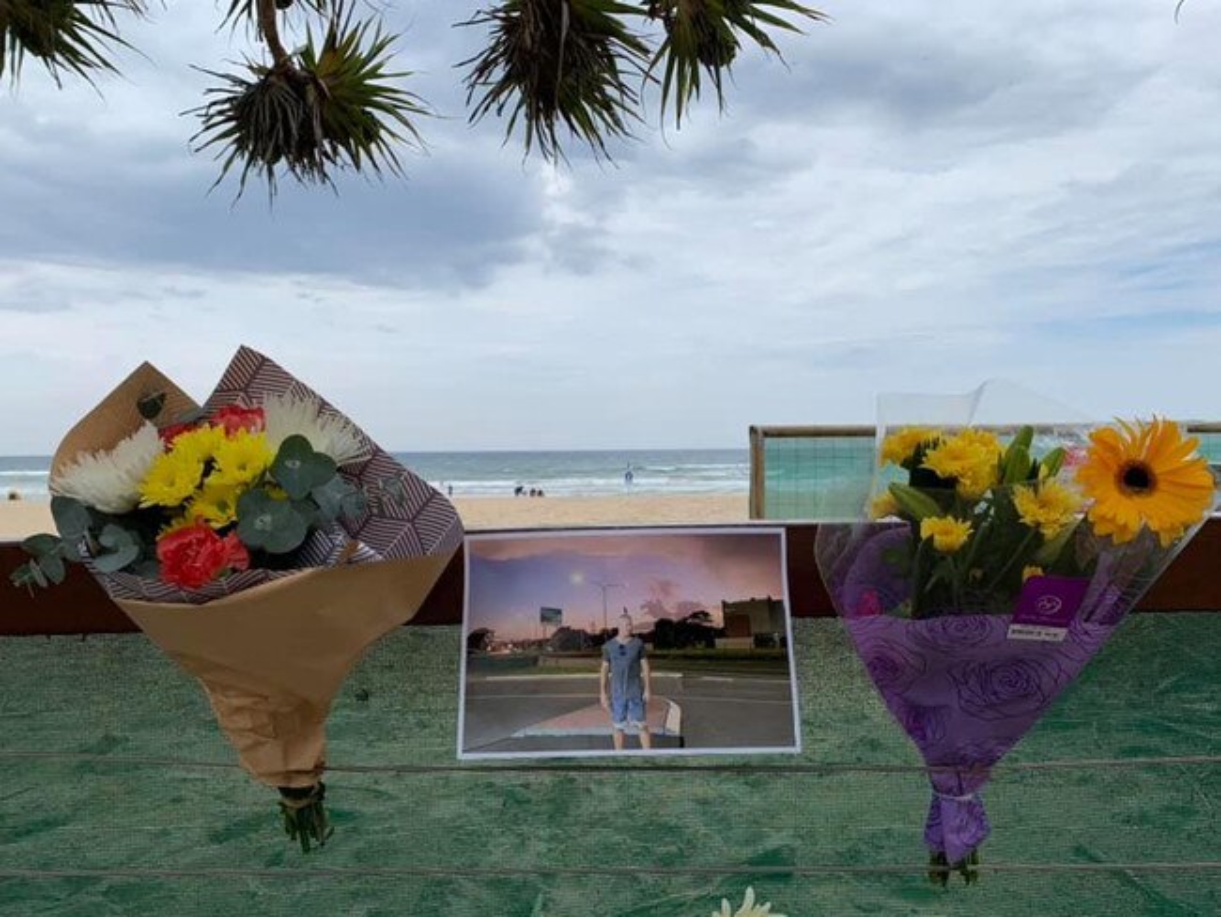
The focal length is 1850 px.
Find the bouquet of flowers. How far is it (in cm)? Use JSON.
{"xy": [248, 551], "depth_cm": 142.1}
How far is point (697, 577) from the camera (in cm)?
196.8
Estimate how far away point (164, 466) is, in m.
1.449
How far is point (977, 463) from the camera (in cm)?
148.7
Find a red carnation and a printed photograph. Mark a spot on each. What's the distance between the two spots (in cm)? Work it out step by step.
Red carnation: pixel (200, 555), depth ≈ 137.7 cm
Printed photograph: pixel (628, 645), depth ≈ 193.4 cm
Gap in the image plane ≈ 34.6 cm
Depth gap = 193.4 - 137.7 = 55.7 cm
Distance = √(gap in the image plane² + depth gap²) = √(34.6² + 55.7²) = 65.6 cm
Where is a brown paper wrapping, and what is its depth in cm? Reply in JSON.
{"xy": [284, 615], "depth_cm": 139.9}
